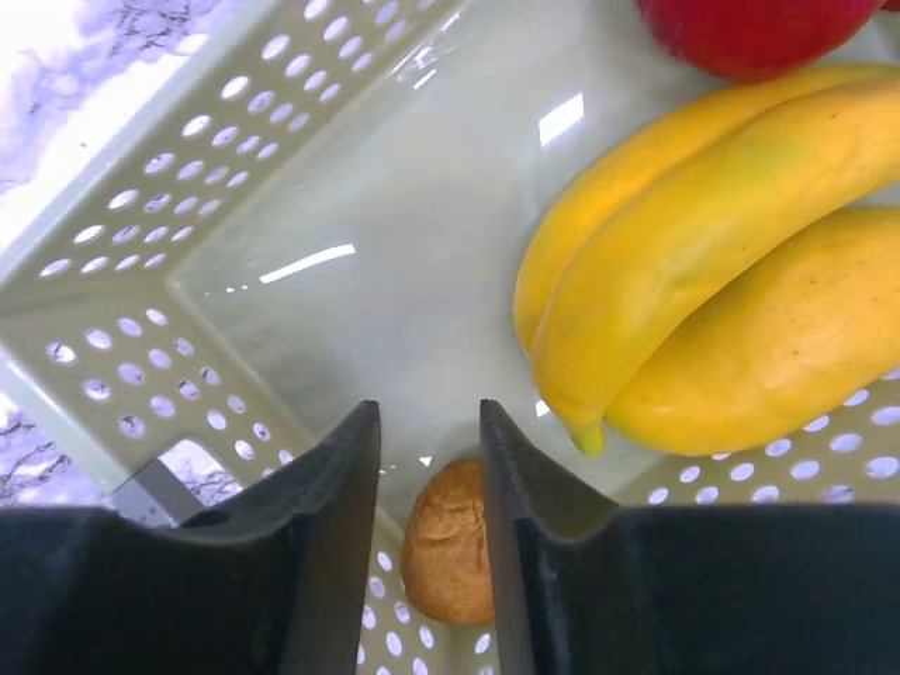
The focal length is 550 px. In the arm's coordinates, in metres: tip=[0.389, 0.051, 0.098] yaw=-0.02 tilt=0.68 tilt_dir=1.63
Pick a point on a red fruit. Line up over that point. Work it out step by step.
Red fruit: pixel (748, 41)
Where the gripper would land: (450, 349)
Error right in the image ≈ 0.088 m
Error up in the image ≈ 0.100 m
Image right, in the arm's axes = (cos(yaw), sin(yaw)) = (cos(-0.02), sin(-0.02)) = (1.000, -0.020)
Image up, in the arm's axes = (-sin(yaw), cos(yaw)) = (0.020, 1.000)
Move = error right × image right + error up × image up = 0.088 × (1.000, -0.020) + 0.100 × (0.020, 1.000) = (0.090, 0.098) m
Goal = tip + move = (0.389, 0.051) + (0.090, 0.098) = (0.479, 0.149) m
Distance to move = √(0.090² + 0.098²) = 0.133 m
Lined up before moving (within 0.02 m)? 0.133 ≥ 0.02, so no
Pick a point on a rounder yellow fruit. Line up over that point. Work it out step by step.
Rounder yellow fruit: pixel (802, 331)
Where the gripper would land: (450, 349)
Error right in the image ≈ 0.112 m
Error up in the image ≈ 0.017 m
Image right, in the arm's axes = (cos(yaw), sin(yaw)) = (cos(-0.02), sin(-0.02)) = (1.000, -0.020)
Image up, in the arm's axes = (-sin(yaw), cos(yaw)) = (0.020, 1.000)
Move = error right × image right + error up × image up = 0.112 × (1.000, -0.020) + 0.017 × (0.020, 1.000) = (0.112, 0.015) m
Goal = tip + move = (0.389, 0.051) + (0.112, 0.015) = (0.501, 0.066) m
Distance to move = √(0.112² + 0.015²) = 0.113 m
Lined up before moving (within 0.02 m)? 0.113 ≥ 0.02, so no
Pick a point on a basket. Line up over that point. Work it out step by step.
Basket: pixel (291, 246)
Where the gripper would land: (450, 349)
Error right in the image ≈ -0.063 m
Error up in the image ≈ 0.043 m
Image right, in the arm's axes = (cos(yaw), sin(yaw)) = (cos(-0.02), sin(-0.02)) = (1.000, -0.020)
Image up, in the arm's axes = (-sin(yaw), cos(yaw)) = (0.020, 1.000)
Move = error right × image right + error up × image up = -0.063 × (1.000, -0.020) + 0.043 × (0.020, 1.000) = (-0.062, 0.044) m
Goal = tip + move = (0.389, 0.051) + (-0.062, 0.044) = (0.327, 0.095) m
Distance to move = √((-0.062)² + 0.044²) = 0.076 m
Lined up before moving (within 0.02 m)? 0.076 ≥ 0.02, so no
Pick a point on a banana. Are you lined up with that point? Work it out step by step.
Banana: pixel (823, 148)
Where the gripper would land: (450, 349)
Error right in the image ≈ 0.102 m
Error up in the image ≈ 0.069 m
Image right, in the arm's axes = (cos(yaw), sin(yaw)) = (cos(-0.02), sin(-0.02)) = (1.000, -0.020)
Image up, in the arm's axes = (-sin(yaw), cos(yaw)) = (0.020, 1.000)
Move = error right × image right + error up × image up = 0.102 × (1.000, -0.020) + 0.069 × (0.020, 1.000) = (0.103, 0.067) m
Goal = tip + move = (0.389, 0.051) + (0.103, 0.067) = (0.492, 0.118) m
Distance to move = √(0.103² + 0.067²) = 0.123 m
Lined up (within 0.02 m)? 0.123 ≥ 0.02, so no
